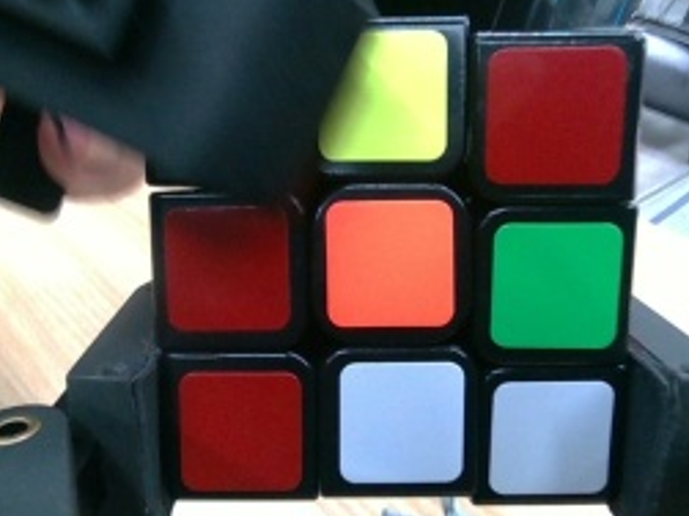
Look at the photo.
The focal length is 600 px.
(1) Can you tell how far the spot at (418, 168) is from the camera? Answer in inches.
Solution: It's roughly 3 inches from the lens.
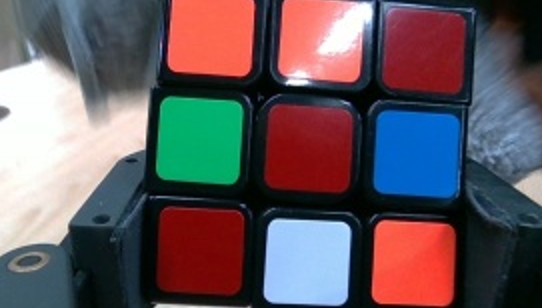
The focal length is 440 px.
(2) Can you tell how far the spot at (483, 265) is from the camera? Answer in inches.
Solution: It's roughly 3 inches from the lens.
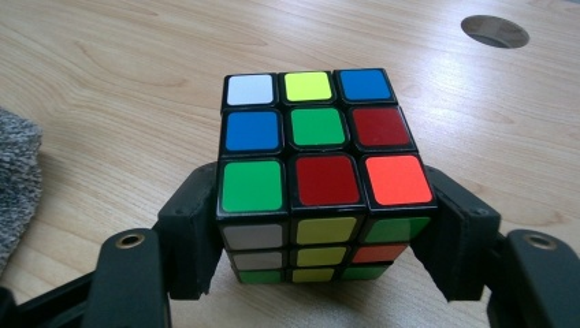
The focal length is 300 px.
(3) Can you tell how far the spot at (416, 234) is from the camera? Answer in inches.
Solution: It's roughly 3 inches from the lens.
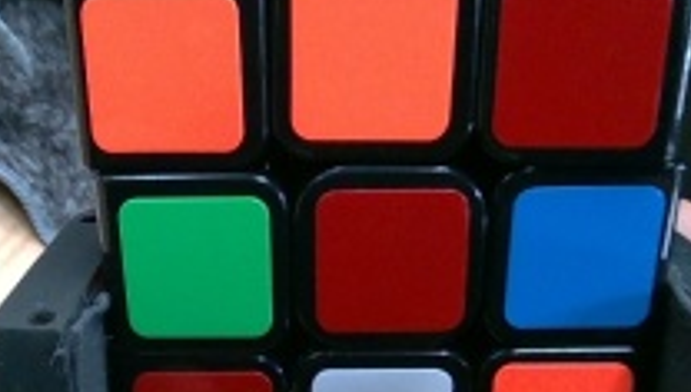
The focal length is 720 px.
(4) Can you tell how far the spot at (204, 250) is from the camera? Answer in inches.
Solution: It's roughly 3 inches from the lens.
